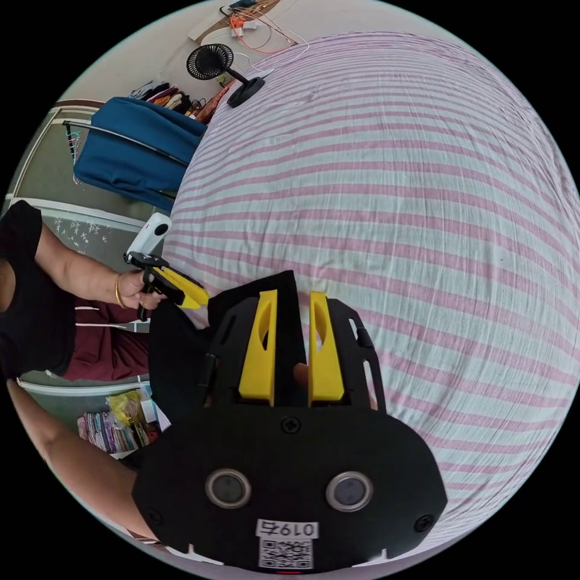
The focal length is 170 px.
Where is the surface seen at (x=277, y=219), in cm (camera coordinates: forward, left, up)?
(26.4, 2.6, 12.5)

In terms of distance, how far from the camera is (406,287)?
162 mm

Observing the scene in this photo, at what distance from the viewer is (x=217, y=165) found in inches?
15.81

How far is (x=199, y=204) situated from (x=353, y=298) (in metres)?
0.508

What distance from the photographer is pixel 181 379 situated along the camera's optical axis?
41.3 centimetres

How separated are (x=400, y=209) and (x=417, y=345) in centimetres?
15.9

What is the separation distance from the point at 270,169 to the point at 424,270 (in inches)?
12.42

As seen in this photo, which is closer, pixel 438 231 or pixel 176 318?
pixel 438 231

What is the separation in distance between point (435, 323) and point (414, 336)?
2.8cm

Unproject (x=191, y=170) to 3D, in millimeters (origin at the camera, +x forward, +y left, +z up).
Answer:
(515, 416, 513)

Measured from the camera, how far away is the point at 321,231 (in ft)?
0.726

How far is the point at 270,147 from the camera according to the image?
11.19 inches

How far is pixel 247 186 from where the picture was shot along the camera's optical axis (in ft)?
1.022

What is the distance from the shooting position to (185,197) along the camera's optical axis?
50.0 centimetres

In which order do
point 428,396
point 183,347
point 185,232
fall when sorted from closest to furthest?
point 428,396 → point 183,347 → point 185,232

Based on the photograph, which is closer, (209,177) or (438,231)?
(438,231)

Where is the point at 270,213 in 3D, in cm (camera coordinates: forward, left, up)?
(27.3, 3.8, 13.9)

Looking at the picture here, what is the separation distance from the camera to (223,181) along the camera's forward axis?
1.198 ft

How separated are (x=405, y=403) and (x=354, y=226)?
0.746ft

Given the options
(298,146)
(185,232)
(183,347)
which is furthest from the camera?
(185,232)

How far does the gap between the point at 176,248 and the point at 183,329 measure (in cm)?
29.4

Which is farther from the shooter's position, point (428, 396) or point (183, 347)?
point (183, 347)

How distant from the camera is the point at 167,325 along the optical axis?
468 mm
